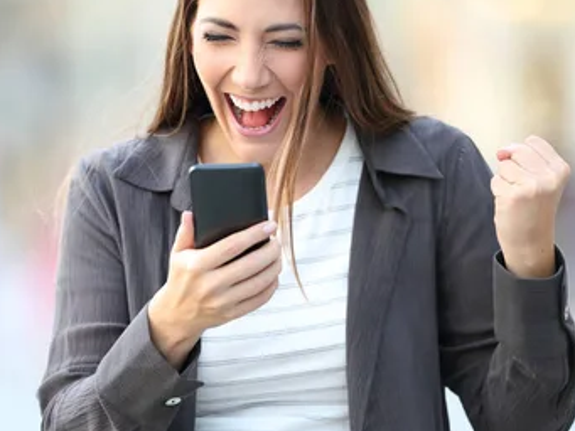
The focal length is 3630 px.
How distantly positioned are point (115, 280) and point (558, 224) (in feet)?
84.0

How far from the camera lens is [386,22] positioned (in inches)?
1421

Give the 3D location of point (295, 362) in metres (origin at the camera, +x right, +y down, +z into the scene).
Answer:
(0.01, 0.18, 4.51)

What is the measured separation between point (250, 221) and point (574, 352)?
45cm

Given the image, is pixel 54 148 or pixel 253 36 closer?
pixel 253 36

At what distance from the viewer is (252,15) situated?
453cm

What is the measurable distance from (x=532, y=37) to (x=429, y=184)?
3017 centimetres

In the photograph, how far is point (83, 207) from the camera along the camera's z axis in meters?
4.73

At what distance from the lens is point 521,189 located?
4.24m

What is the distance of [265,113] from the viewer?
467 centimetres

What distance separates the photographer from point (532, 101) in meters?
34.4

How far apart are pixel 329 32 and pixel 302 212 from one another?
0.80 ft

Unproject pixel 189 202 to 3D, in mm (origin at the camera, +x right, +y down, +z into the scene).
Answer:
(-126, -16, 4667)

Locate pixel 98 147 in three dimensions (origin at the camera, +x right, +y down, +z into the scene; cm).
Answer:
(-26, -10, 508)

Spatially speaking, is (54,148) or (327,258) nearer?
(327,258)

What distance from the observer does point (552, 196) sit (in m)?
4.25

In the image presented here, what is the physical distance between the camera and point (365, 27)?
4738mm

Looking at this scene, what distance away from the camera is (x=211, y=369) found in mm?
4521

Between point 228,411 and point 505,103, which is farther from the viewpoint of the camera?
point 505,103

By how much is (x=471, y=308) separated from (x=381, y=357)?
0.17 m

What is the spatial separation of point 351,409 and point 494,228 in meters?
0.33
